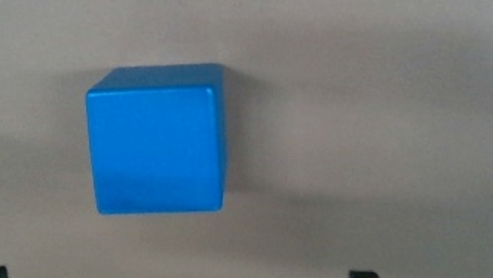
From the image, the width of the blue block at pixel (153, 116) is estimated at 5 cm.
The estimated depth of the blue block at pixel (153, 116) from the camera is 21 cm.
